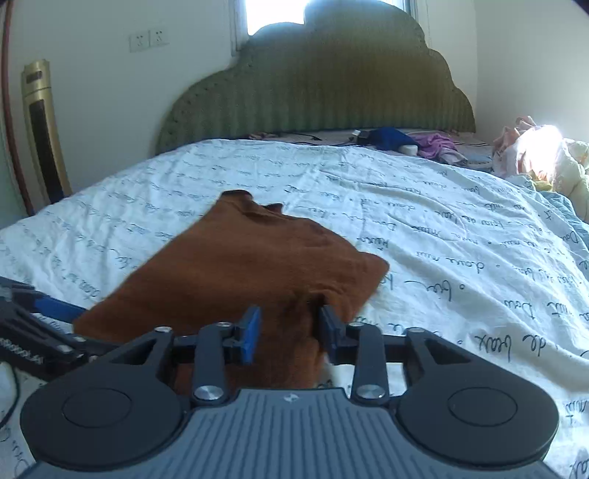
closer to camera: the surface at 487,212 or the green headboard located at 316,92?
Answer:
the surface at 487,212
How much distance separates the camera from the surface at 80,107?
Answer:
791 mm
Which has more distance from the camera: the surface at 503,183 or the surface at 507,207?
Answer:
the surface at 503,183
